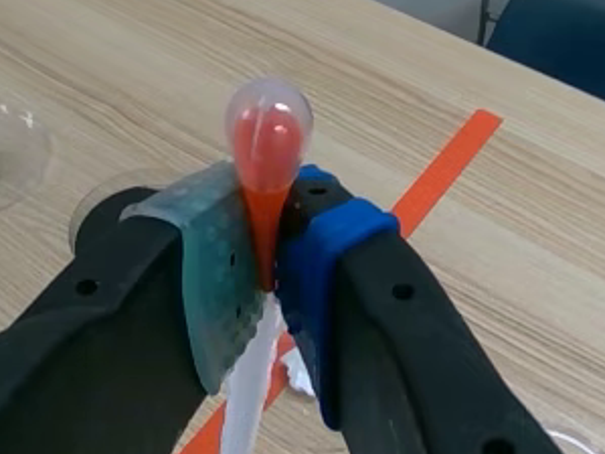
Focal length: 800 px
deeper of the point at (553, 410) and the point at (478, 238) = The point at (478, 238).
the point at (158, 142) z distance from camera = 20.4 inches.
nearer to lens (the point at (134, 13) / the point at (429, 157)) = The point at (429, 157).
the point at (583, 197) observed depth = 19.6 inches.
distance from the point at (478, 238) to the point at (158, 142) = 8.4 inches.
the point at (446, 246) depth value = 18.5 inches.
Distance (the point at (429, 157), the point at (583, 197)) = 4.0 inches.
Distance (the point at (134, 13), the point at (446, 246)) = 12.0 inches.
